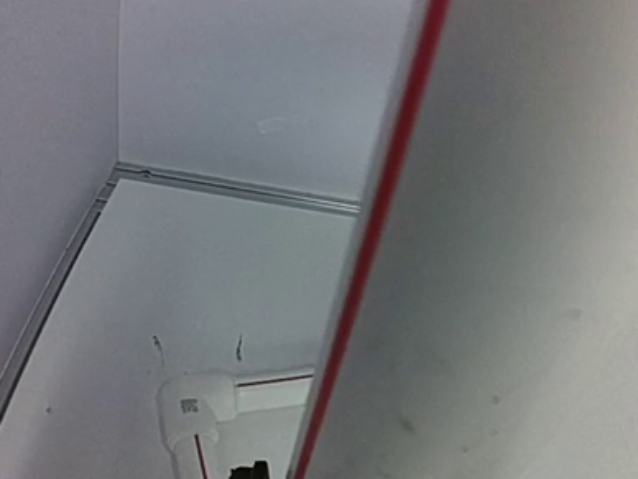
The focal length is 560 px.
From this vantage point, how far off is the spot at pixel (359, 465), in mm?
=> Around 57 millimetres.
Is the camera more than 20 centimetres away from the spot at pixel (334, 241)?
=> yes
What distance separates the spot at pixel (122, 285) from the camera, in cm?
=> About 44.1 centimetres from the camera.
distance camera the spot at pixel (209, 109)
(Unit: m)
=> Estimated at 0.550 metres.
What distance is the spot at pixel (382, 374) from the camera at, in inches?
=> Roughly 2.0 inches.
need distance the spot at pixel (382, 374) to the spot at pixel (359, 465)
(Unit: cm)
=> That's roughly 1.4 centimetres.
